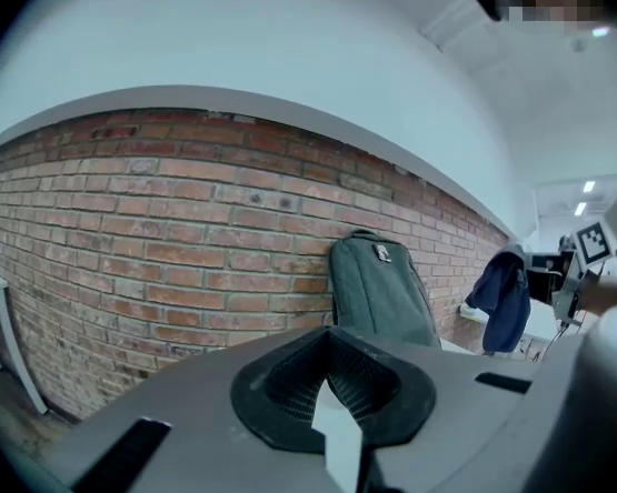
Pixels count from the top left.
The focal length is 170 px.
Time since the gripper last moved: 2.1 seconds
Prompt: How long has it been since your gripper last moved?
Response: It has been 2.1 seconds since my gripper last moved.

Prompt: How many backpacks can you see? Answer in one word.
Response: One

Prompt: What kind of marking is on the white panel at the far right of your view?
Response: It has a black-and-white square marker pattern, like a printed tag.

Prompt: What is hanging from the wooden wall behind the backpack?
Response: The wall is brick, not wooden.

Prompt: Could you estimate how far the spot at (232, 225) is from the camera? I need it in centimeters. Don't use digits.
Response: forty-three centimetres

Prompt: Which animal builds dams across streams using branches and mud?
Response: The beaver

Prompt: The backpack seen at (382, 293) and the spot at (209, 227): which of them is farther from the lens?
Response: the spot at (209, 227)

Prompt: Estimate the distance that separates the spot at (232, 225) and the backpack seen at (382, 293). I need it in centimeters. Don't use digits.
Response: forty-one centimetres

